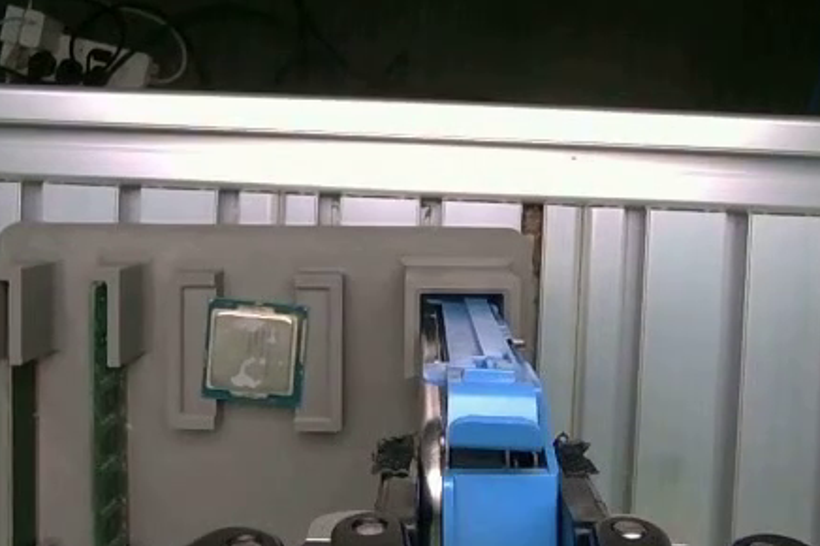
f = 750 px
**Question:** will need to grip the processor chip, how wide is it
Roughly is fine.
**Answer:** about 35 millimetres

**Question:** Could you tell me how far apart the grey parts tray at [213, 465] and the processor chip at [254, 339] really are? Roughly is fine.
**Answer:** about 56 millimetres

